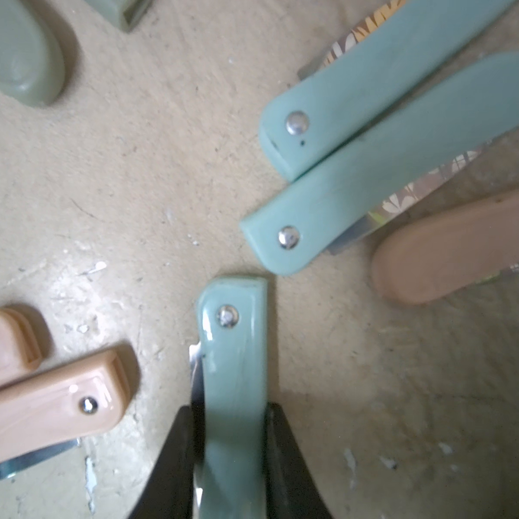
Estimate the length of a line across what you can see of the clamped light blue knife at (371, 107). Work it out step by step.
Actual span ≈ 4.1 cm
Opposite edges: (339, 59), (417, 178)
Span in the image = √((417 − 339)² + (178 − 59)²) = 142 px
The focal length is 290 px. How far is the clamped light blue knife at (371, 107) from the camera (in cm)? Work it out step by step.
Distance from the camera = focal length × actual span / span in the image = 290 × 4.1 / 142 = 8.4 cm
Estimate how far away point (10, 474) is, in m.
0.10
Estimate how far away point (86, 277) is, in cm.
9.6
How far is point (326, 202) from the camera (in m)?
0.09
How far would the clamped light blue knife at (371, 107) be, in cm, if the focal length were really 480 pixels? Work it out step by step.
Distance from the camera = focal length × actual span / span in the image = 480 × 4.1 / 142 = 13.9 cm
